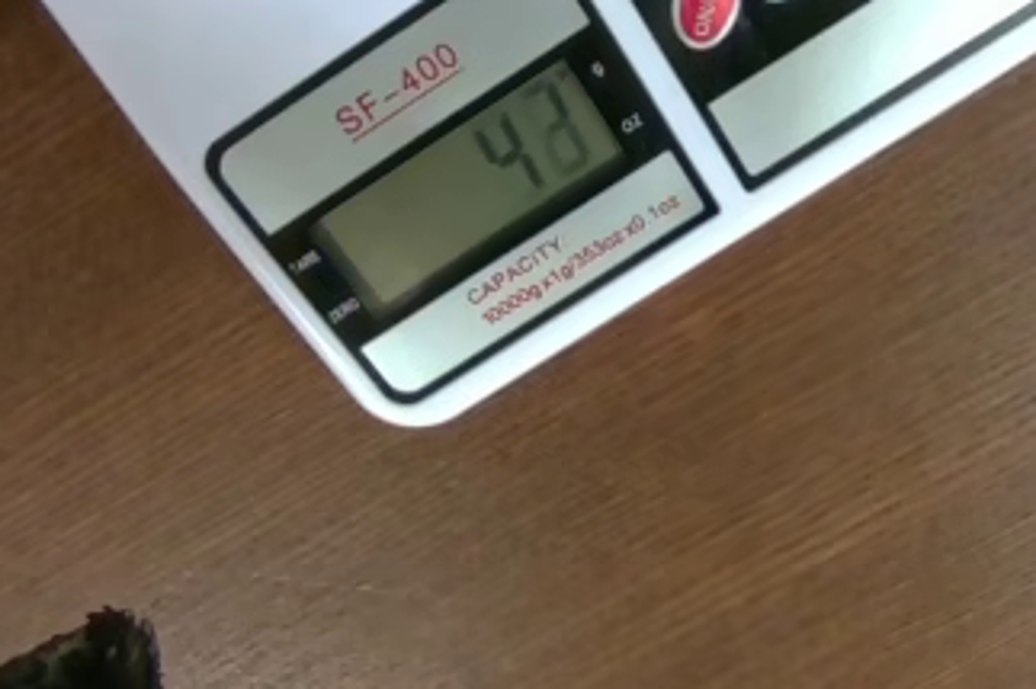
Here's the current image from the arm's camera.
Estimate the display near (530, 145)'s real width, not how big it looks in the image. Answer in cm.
2
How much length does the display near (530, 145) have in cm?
5
